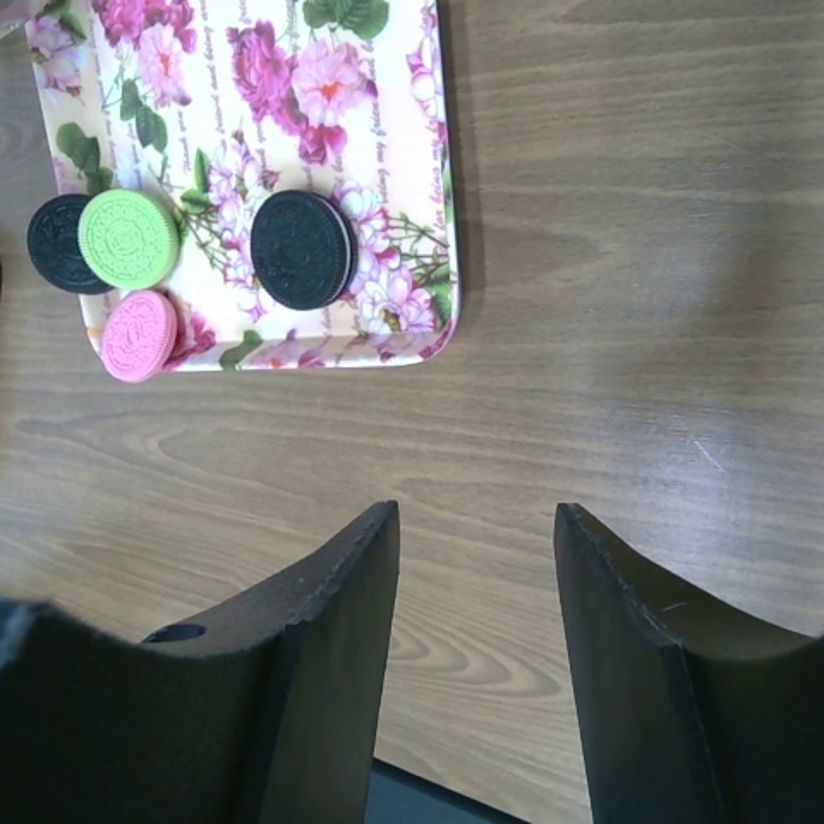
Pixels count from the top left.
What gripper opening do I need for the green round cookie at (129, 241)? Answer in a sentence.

Side to side, the width of the green round cookie at (129, 241) is about 46 mm.

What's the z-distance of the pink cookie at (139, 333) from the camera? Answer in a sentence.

The distance from the camera to the pink cookie at (139, 333) comes out to 312 mm.

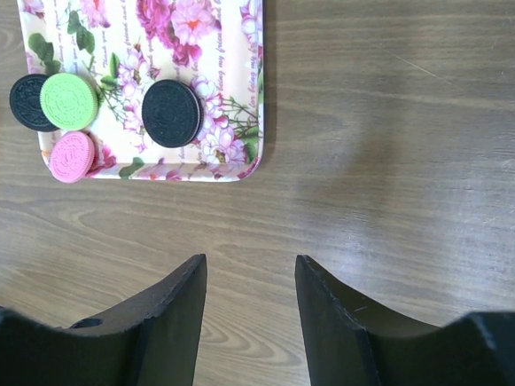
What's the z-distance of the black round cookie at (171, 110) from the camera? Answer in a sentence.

The distance from the camera to the black round cookie at (171, 110) comes out to 237 mm.

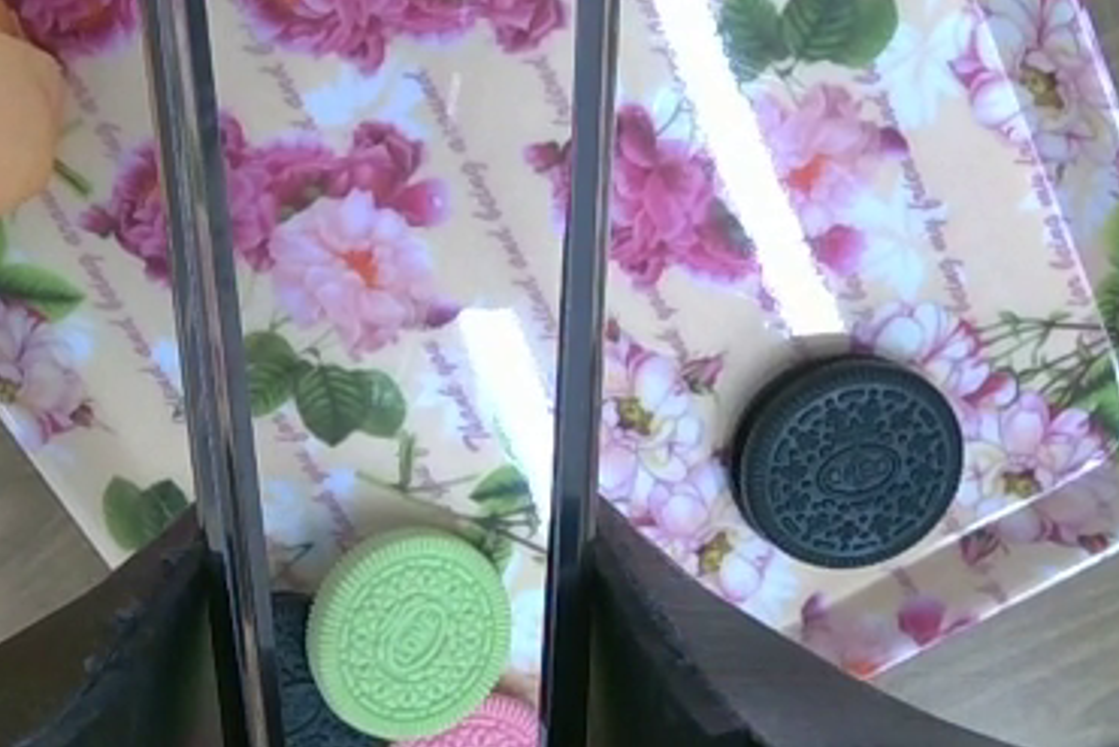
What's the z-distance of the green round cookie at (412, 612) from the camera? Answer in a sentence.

The distance from the camera to the green round cookie at (412, 612) comes out to 244 mm.

